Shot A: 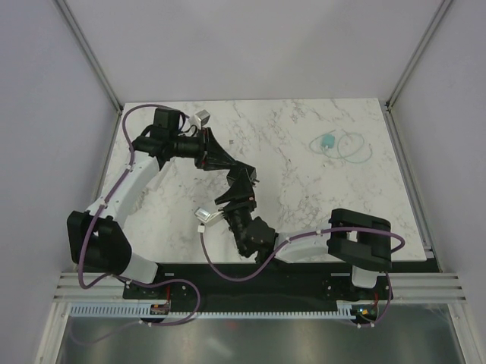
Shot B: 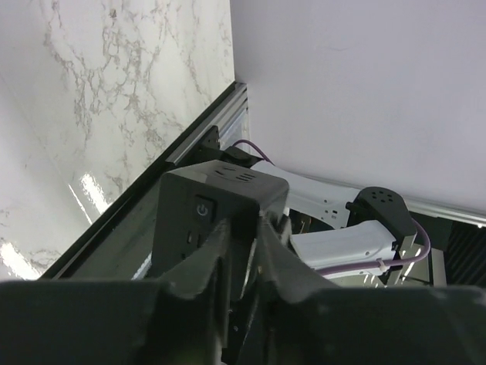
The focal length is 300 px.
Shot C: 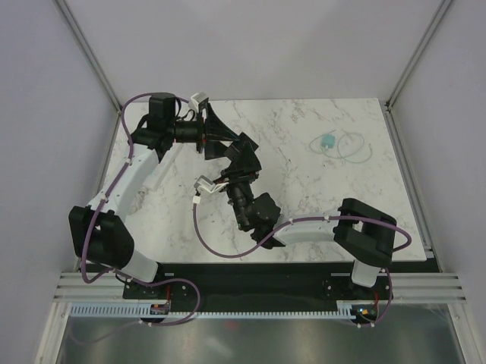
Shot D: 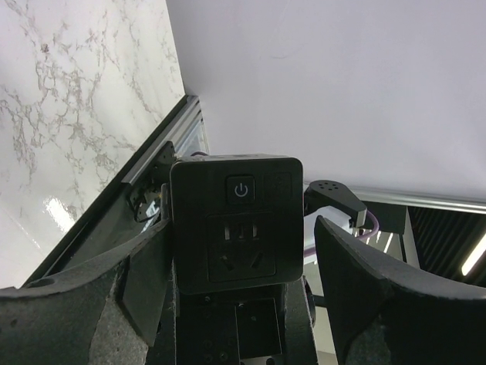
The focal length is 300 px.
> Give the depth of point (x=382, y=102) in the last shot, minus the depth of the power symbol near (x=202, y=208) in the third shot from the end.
59.5 centimeters
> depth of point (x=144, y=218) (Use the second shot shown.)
52.4 centimeters
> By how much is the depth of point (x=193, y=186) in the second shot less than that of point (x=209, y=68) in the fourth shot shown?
64.5 centimeters
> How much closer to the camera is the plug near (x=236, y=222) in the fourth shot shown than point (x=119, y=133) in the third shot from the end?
29.8 centimeters
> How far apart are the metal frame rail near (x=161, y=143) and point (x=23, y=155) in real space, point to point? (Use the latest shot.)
32.9 centimeters
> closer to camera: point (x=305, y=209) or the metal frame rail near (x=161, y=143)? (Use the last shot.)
Point (x=305, y=209)
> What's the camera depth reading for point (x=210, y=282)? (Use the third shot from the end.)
7.2 centimeters
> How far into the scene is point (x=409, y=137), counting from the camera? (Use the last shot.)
79.2 centimeters
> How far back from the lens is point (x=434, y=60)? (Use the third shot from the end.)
64.0 centimeters
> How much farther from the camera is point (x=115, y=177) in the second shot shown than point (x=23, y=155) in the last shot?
7.3 centimeters
